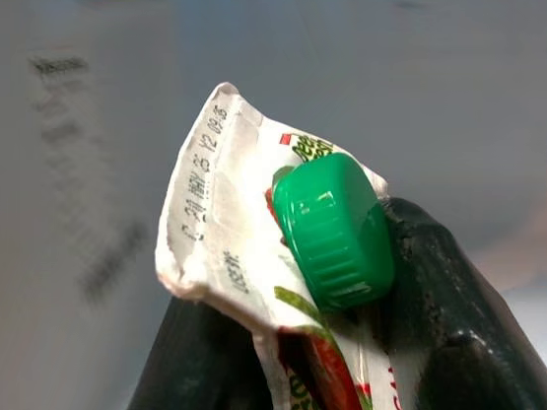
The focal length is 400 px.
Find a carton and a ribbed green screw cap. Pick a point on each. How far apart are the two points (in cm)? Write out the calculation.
Carton: pixel (244, 236), depth ≈ 6.6 cm
Ribbed green screw cap: pixel (332, 229), depth ≈ 6.7 cm
Offset across the image ≈ 1.5 cm
Depth offset = 6.7 − 6.6 = 0.1 cm
Distance = √(offset across the image² + depth offset²) = √(1.5² + 0.1²) = 1.5 cm
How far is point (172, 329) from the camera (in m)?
0.060
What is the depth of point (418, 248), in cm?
6.5
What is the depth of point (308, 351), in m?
0.061
